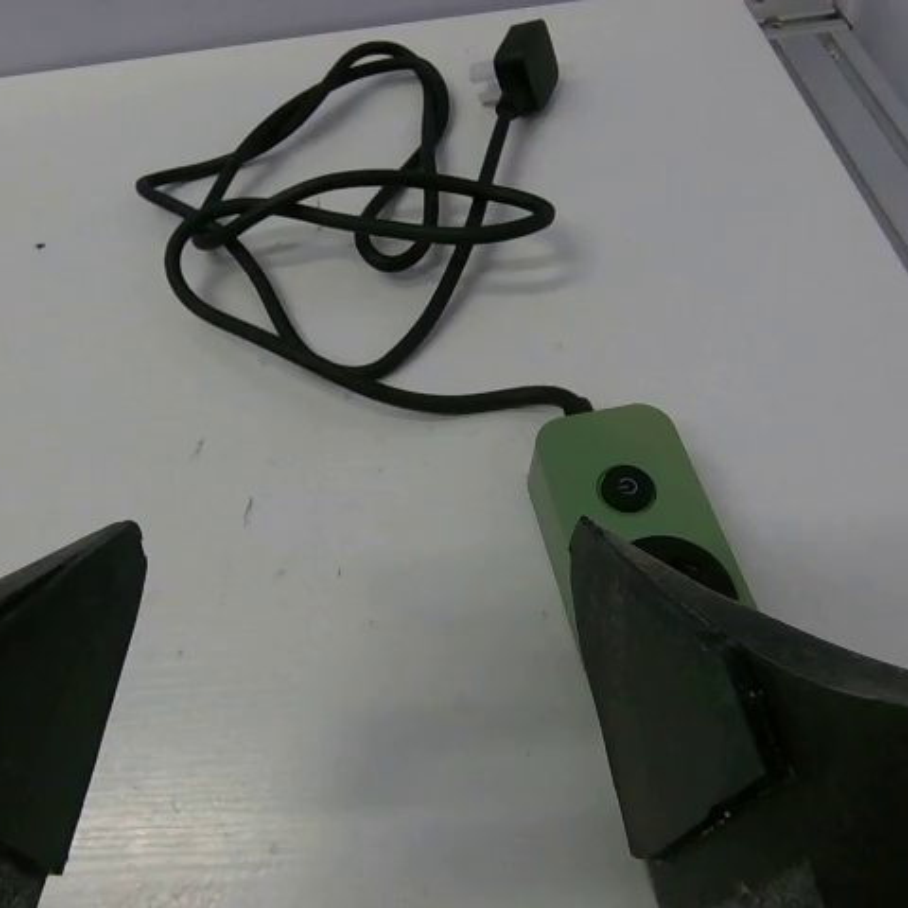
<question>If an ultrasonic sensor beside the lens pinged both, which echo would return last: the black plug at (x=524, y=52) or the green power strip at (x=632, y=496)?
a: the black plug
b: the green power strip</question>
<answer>a</answer>
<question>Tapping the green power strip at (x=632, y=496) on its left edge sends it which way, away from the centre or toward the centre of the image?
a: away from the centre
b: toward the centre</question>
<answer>a</answer>
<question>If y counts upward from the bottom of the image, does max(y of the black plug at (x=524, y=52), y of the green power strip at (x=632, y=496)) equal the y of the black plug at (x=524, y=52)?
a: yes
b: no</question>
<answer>a</answer>
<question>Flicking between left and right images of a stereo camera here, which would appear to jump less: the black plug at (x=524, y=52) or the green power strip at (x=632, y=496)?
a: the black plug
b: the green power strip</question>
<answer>a</answer>
